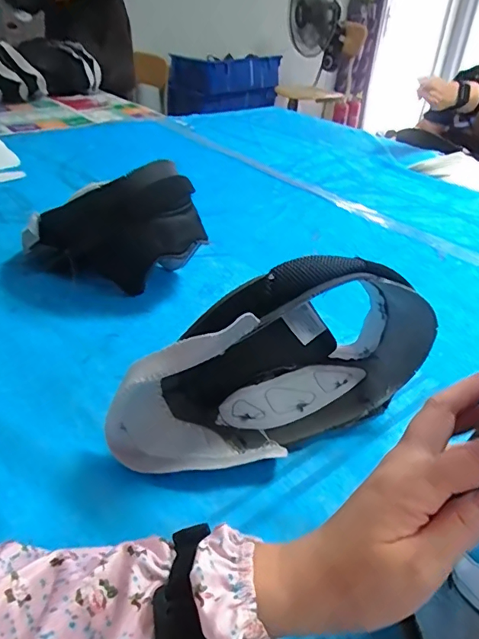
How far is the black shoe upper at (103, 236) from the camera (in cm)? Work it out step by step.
Endpoints: (36, 265), (191, 182)
Real size: about 22.0 cm
Size in the image = sqrt((191 - 36)^2 + (265 - 182)^2) = 176 px
Focal length: about 480 px
Depth = focal length * real size / size in the image = 480 * 22.0 / 176 = 60.0 cm
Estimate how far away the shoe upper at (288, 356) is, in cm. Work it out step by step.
Endpoints: (109, 450), (427, 301)
Real size: about 30.2 cm
Size in the image = sqrt((427 - 109)^2 + (450 - 301)^2) = 351 px
Depth = focal length * real size / size in the image = 480 * 30.2 / 351 = 41.3 cm
